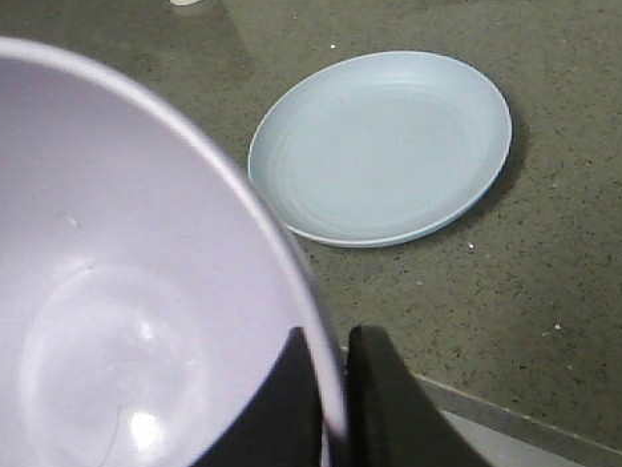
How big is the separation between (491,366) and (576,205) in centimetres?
15.0

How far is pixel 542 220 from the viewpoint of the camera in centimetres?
49.8

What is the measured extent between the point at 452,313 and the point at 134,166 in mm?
363

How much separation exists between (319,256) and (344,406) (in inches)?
17.01

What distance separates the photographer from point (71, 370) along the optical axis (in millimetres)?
167

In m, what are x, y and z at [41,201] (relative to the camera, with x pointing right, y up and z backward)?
(-0.062, 0.007, -0.156)

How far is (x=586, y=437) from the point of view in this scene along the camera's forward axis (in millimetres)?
397

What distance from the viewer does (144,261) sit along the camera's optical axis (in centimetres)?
15.9

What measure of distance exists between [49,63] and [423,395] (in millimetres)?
83

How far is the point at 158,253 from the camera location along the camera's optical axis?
0.512ft

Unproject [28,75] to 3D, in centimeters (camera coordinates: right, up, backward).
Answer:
(-5.1, 2.9, -12.2)

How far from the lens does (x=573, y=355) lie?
1.407 feet

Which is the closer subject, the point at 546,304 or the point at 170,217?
the point at 170,217

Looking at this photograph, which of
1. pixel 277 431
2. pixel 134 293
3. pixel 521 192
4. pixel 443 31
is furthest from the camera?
pixel 443 31

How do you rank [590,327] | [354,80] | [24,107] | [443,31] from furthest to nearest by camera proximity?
1. [443,31]
2. [354,80]
3. [590,327]
4. [24,107]

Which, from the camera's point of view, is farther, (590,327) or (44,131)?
(590,327)

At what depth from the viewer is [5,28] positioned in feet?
2.948

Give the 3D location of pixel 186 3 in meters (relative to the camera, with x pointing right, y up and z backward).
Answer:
(-0.156, 0.289, -0.827)

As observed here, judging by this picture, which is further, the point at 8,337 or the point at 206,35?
the point at 206,35

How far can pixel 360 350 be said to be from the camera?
10.6cm

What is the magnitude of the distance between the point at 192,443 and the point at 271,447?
0.086 meters

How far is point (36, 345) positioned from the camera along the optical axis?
170 millimetres

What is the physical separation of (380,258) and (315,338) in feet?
1.355
